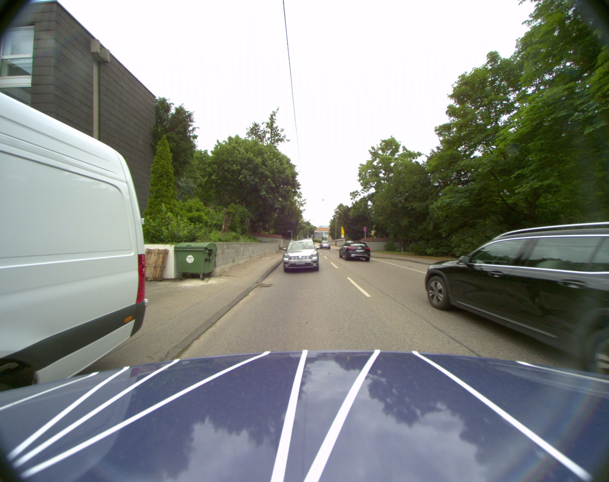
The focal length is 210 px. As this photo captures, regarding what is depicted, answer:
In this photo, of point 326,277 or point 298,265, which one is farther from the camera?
point 298,265

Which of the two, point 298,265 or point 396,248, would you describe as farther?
point 396,248

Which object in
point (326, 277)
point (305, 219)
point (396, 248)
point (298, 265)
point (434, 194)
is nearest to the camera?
point (326, 277)

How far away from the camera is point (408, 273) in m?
10.9

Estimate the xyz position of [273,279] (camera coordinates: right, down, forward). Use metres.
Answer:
(-1.46, 1.64, 9.81)

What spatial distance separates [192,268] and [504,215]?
21467 millimetres

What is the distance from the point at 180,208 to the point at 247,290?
772 cm

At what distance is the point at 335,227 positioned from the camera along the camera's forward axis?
6859 centimetres

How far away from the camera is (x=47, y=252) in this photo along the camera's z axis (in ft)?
5.52

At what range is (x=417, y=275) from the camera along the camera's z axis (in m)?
10.3

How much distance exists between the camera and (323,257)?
19.5m

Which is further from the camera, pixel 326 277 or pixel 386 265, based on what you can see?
pixel 386 265

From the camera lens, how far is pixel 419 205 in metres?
18.8

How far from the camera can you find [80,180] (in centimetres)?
201

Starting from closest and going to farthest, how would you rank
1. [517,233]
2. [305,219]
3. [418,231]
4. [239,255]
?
[239,255], [517,233], [418,231], [305,219]

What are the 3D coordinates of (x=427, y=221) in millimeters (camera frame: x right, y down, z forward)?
(11658, -2068, 20455)

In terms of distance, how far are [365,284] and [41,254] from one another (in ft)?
24.9

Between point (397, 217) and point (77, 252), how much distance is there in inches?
950

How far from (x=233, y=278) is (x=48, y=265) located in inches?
312

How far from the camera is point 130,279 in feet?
7.75

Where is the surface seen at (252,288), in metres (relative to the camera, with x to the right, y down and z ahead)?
(-1.90, 1.64, 7.73)

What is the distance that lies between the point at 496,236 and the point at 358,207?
17086 millimetres

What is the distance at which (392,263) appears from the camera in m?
15.5
